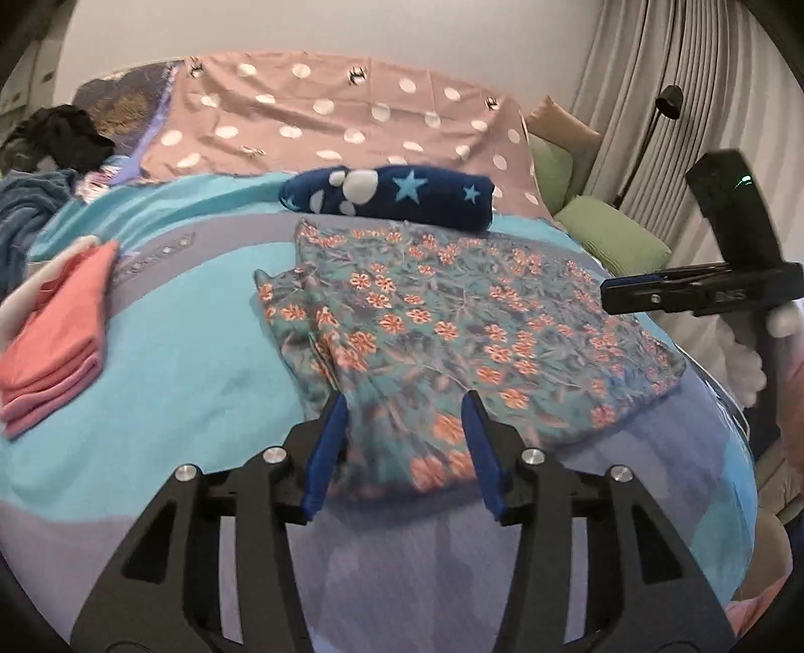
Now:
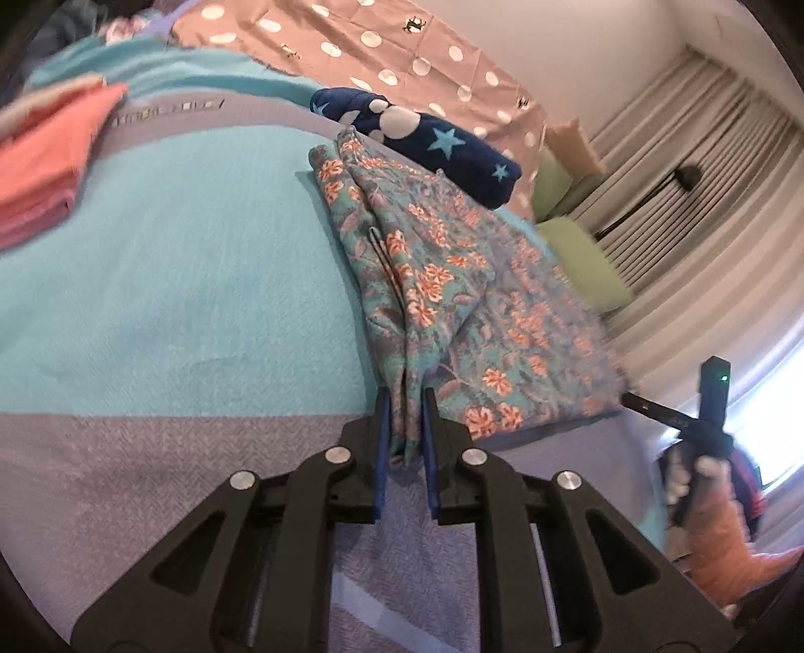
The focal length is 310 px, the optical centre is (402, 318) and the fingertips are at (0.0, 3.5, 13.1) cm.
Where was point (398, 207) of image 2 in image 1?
[332, 285]
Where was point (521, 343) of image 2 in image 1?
[492, 381]
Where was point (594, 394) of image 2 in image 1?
[611, 399]
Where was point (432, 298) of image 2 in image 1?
[355, 371]
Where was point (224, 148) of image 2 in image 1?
[197, 289]
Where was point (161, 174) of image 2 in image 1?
[155, 327]
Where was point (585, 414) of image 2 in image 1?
[595, 429]
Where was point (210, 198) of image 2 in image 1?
[189, 343]
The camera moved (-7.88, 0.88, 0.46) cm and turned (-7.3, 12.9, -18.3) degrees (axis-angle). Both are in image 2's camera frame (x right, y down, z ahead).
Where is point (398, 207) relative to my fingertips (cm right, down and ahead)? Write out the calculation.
Match in image 1: (332, 285)
Lens distortion: small
With the camera's turn undone = (332, 285) rotated by (7.3, -12.9, 18.3) degrees = (274, 206)
Parallax in x = 274 - 398 = -124 px
Pixels from centre = 274 - 402 = -128 px
Depth = (focal length · move right - pixels from centre · move ahead) / parallax = (310 · (-7.88) - (-128) · 0.46) / (-124) = (-2442.8 - (-58.88)) / (-124) = -2383.92 / (-124) = 19.2 cm
Right of the camera ≈ -0.3 cm
Down from the camera ≈ -7.2 cm
Offset = (right, down, depth) - fingertips = (-0.3, -7.2, 19.2) - (0.0, 3.5, 13.1) = (-0.3, -10.7, 6.1) cm
Between the fingers? no
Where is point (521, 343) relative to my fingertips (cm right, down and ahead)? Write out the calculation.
Match in image 1: (492, 381)
Lens distortion: small
With the camera's turn undone = (492, 381) rotated by (7.3, -12.9, 18.3) degrees = (403, 353)
Parallax in x = 403 - 521 = -118 px
Pixels from centre = 403 - 402 = 1 px
Depth = (focal length · move right - pixels from centre · move ahead) / parallax = (310 · (-7.88) - 1 · 0.46) / (-118) = (-2442.8 - 0.46) / (-118) = -2443.26 / (-118) = 20.7 cm
Right of the camera ≈ 8.4 cm
Down from the camera ≈ 1.8 cm
Offset = (right, down, depth) - fingertips = (8.4, 1.8, 20.7) - (0.0, 3.5, 13.1) = (8.4, -1.7, 7.6) cm
Between the fingers? no
